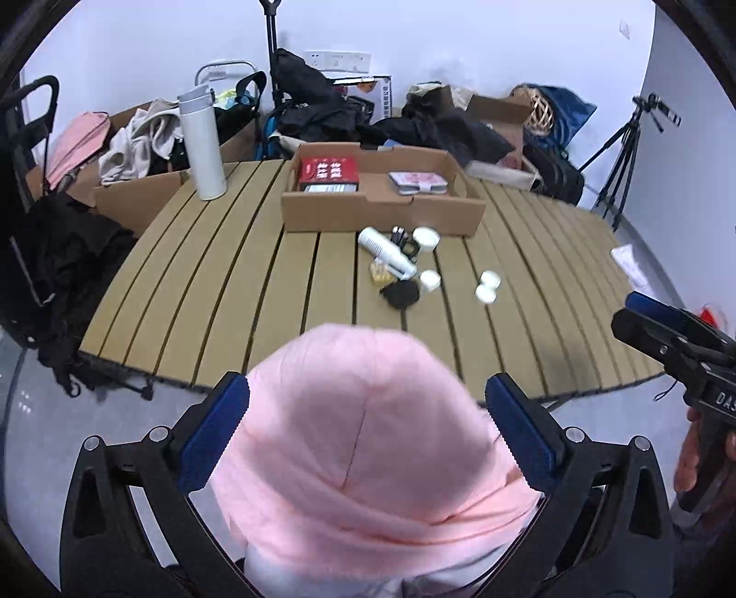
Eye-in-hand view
range to point x=152, y=122 (cm): 47.4
which nearer point x=551, y=229 or point x=348, y=267: point x=348, y=267
point x=331, y=310 camera distance (cm): 33.6
point x=561, y=262 camera distance (cm): 44.8
range to point x=531, y=123 (cm): 80.5
camera depth of point x=152, y=150 (cm): 52.9
